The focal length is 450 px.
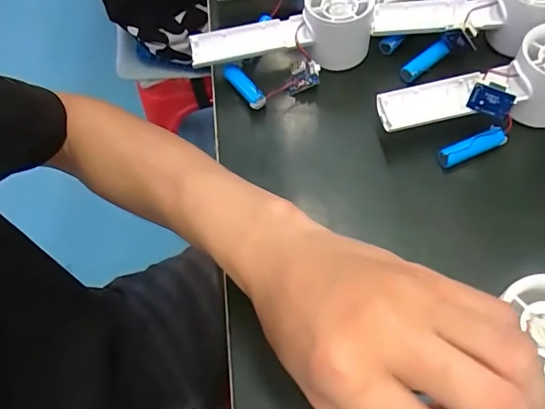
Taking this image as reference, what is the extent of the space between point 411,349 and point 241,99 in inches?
11.76

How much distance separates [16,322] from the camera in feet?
1.039

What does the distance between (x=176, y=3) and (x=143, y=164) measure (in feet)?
1.723

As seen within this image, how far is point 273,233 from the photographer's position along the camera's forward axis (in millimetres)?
222

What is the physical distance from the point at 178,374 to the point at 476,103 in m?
0.359

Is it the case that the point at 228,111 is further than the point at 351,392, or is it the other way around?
the point at 228,111

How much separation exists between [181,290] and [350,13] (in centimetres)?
33.7

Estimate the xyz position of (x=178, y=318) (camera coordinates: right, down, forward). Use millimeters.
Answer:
(-102, 124, 494)

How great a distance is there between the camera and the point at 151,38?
0.781 m

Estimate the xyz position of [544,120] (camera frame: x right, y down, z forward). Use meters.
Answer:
(0.210, -0.065, 0.352)

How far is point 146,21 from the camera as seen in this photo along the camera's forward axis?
0.764m

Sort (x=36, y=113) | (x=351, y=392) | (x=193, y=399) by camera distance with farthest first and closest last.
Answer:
(x=193, y=399) → (x=36, y=113) → (x=351, y=392)

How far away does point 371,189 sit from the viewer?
0.390 metres

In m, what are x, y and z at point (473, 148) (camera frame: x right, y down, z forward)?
(0.151, -0.042, 0.341)

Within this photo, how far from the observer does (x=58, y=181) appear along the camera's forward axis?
1.796 ft

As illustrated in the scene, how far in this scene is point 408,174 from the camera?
1.239 ft

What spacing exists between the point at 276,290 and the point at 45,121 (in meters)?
0.225

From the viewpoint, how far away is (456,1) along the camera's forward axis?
0.397 m

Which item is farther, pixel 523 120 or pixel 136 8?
pixel 136 8

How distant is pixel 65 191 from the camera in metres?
0.550

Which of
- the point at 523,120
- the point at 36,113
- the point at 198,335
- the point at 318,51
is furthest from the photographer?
the point at 198,335

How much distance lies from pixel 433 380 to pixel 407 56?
323 millimetres
